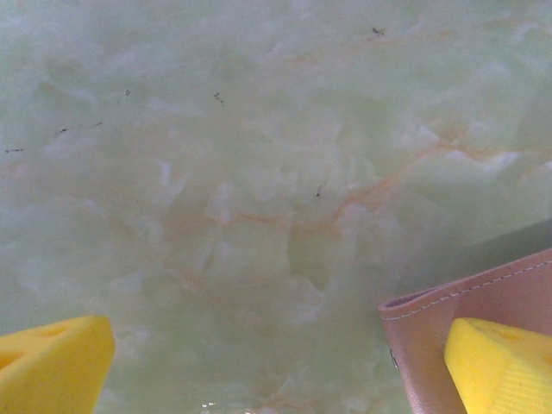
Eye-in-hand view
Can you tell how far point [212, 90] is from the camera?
10.6 centimetres.
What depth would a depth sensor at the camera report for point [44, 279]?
10.5 centimetres.
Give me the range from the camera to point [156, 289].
10.4 centimetres.
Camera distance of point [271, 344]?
10.3 centimetres.
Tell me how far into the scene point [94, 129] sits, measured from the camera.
10.6 centimetres.
